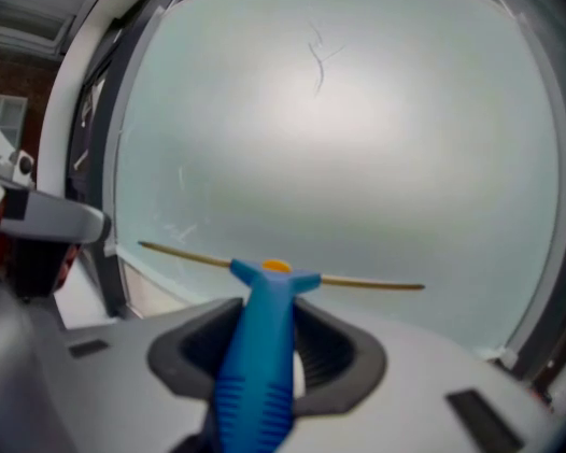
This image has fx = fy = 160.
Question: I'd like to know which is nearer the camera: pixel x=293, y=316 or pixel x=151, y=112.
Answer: pixel x=293, y=316

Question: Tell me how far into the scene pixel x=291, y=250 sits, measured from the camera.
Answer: approximately 32.0 cm

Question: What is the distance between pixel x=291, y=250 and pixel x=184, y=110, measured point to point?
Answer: approximately 46.2 cm

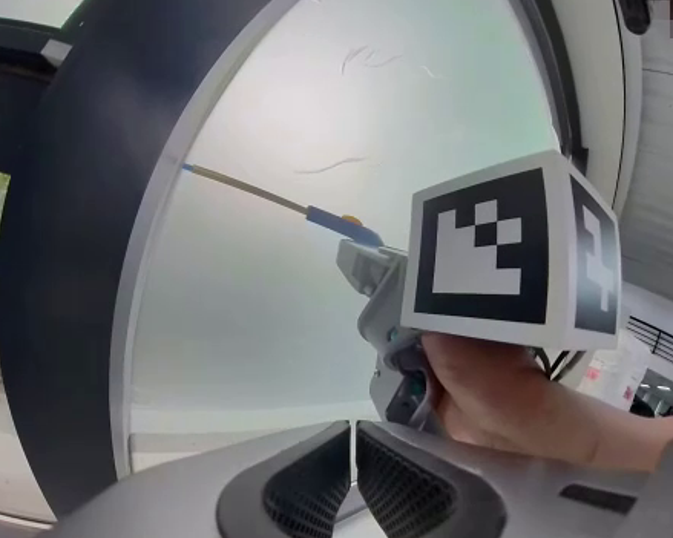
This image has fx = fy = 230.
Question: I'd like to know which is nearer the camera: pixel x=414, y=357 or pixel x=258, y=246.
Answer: pixel x=414, y=357

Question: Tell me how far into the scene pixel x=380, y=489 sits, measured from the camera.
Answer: approximately 5.4 cm

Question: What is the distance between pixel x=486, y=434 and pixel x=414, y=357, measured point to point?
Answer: approximately 6.5 cm

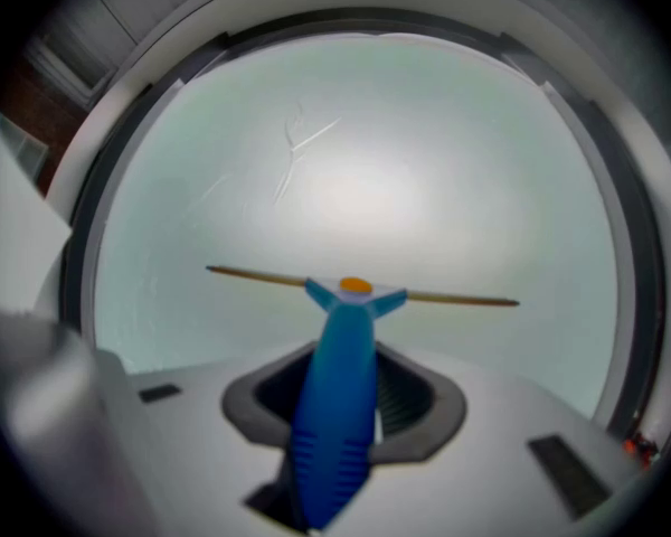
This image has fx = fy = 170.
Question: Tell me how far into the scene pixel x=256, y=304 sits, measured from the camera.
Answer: approximately 17.9 cm

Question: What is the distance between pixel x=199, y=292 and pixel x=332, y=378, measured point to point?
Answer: approximately 21.7 cm

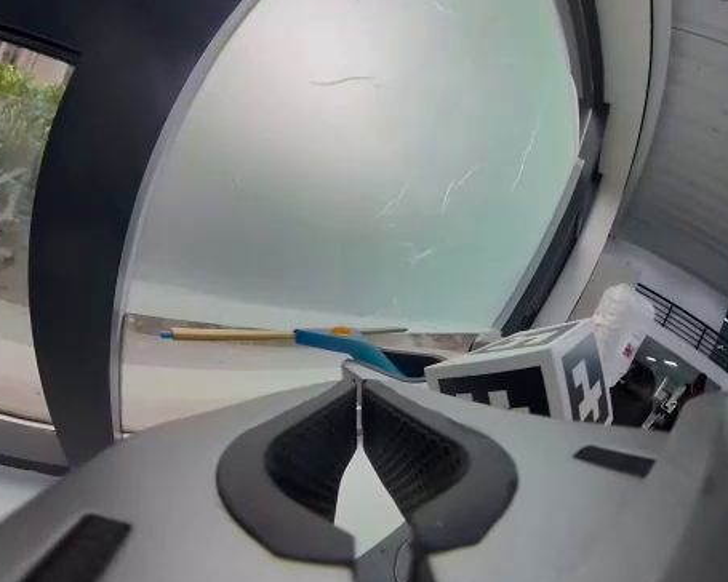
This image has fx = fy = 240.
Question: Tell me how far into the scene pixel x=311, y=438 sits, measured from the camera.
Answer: approximately 7.9 cm

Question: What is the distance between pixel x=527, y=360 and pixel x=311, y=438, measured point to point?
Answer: approximately 9.0 cm

